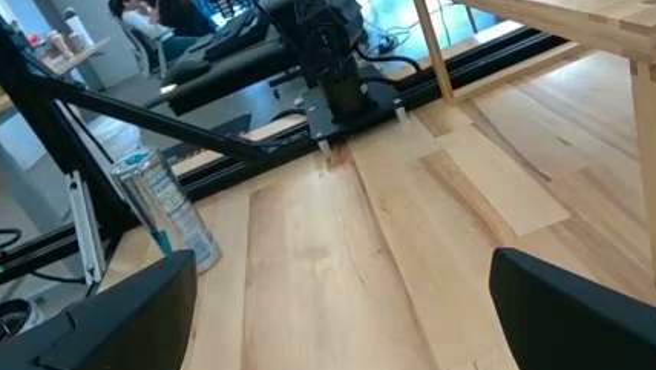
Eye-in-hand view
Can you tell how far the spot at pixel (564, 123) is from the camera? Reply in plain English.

The spot at pixel (564, 123) has a depth from the camera of 48.7 cm.

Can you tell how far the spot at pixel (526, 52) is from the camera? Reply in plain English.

The spot at pixel (526, 52) has a depth from the camera of 63.5 cm.

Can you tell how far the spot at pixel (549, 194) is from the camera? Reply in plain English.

The spot at pixel (549, 194) has a depth from the camera of 40.9 cm.

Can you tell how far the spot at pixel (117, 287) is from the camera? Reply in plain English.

The spot at pixel (117, 287) has a depth from the camera of 8.2 cm.

